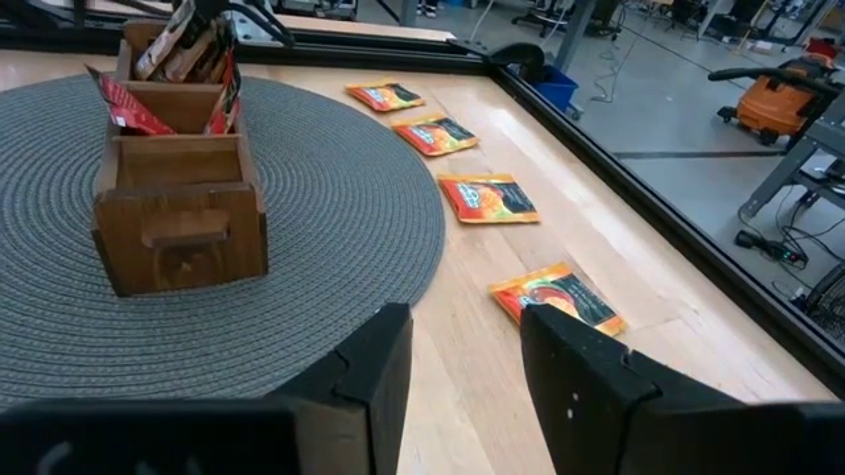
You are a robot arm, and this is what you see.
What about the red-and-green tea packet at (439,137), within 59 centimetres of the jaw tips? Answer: Yes
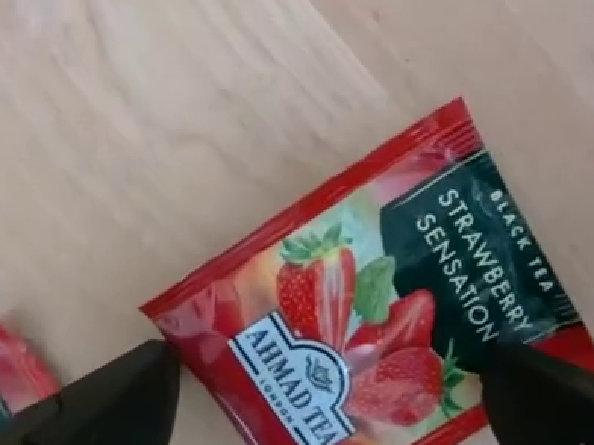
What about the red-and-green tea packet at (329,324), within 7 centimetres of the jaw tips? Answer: Yes
